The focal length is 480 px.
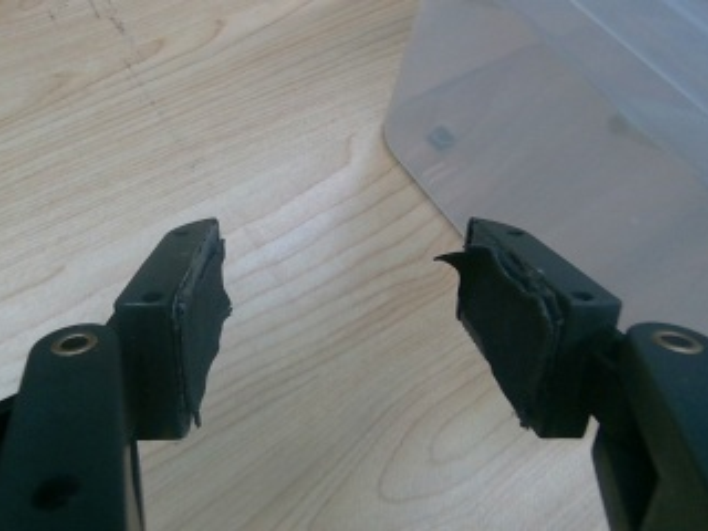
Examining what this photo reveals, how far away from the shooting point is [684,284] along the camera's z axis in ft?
0.452

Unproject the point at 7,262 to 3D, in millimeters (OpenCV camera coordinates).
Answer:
(-131, -1, 169)

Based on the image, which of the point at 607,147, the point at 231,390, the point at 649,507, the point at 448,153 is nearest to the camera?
the point at 649,507

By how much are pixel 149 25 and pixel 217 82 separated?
5.2cm

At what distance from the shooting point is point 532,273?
0.090m

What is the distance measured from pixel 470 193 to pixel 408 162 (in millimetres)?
35

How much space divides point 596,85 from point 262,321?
0.126 metres

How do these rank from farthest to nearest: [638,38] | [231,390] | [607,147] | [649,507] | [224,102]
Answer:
1. [224,102]
2. [231,390]
3. [607,147]
4. [638,38]
5. [649,507]

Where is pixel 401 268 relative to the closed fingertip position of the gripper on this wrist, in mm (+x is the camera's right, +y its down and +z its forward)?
(20, -6, 82)

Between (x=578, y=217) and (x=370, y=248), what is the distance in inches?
2.99

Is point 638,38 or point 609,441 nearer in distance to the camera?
point 609,441

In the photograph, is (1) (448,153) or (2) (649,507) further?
(1) (448,153)

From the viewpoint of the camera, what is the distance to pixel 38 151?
19.2 centimetres

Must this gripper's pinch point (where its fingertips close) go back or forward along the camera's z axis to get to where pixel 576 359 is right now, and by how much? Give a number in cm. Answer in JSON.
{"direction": "back", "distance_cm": 3.2}

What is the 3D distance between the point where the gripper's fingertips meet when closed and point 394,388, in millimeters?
73

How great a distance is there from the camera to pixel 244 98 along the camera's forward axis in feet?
0.728

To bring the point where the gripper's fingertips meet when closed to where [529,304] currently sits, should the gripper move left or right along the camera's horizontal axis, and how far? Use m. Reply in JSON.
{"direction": "right", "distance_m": 0.032}

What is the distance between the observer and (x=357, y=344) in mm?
179

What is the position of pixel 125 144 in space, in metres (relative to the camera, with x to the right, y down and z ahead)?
(-0.100, -0.053, 0.200)

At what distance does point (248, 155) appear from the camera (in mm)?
208

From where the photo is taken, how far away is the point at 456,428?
172mm

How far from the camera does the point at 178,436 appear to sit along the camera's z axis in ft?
0.261

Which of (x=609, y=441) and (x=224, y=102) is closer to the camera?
(x=609, y=441)

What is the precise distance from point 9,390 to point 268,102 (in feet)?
0.520

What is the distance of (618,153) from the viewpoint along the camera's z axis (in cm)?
13.2

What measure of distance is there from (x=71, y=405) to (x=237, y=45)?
0.221 m

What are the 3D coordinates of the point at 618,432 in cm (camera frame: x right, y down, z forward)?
(4.0, 2.5, 7.6)
